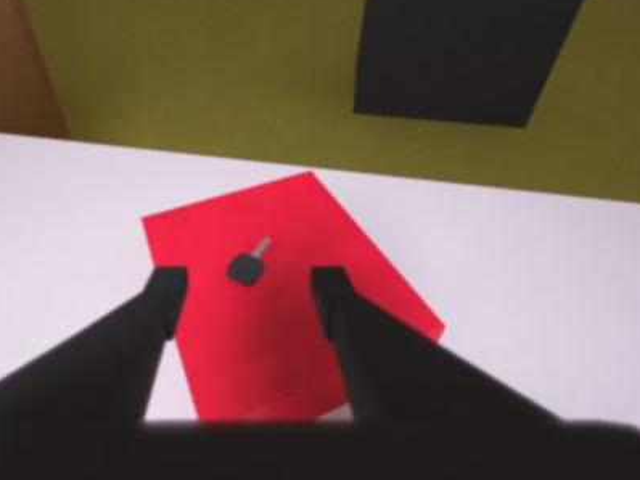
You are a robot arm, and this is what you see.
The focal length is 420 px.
The range from the camera to the key @ 248,266 is 0.30 m.
Going straight from the key @ 248,266 to pixel 206,235 covers 0.05 m.
Pixel 306,84 appears at a camera distance of 2.16 m.
Between the box @ 274,316 and pixel 499,100, the nearer to the camera turns out to be the box @ 274,316.
Pixel 206,235 lies at roughly 0.32 m from the camera.
